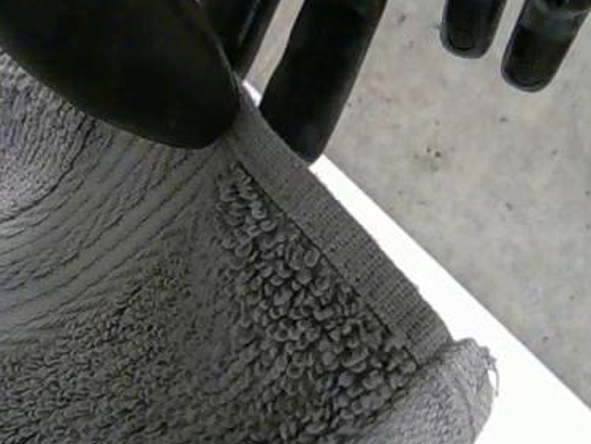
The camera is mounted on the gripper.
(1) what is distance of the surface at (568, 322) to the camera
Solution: 56.0cm
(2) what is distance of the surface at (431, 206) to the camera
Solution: 60.6cm
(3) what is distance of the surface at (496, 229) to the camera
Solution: 58.1cm
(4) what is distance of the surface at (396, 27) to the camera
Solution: 60.3cm
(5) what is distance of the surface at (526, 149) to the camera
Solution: 56.0cm
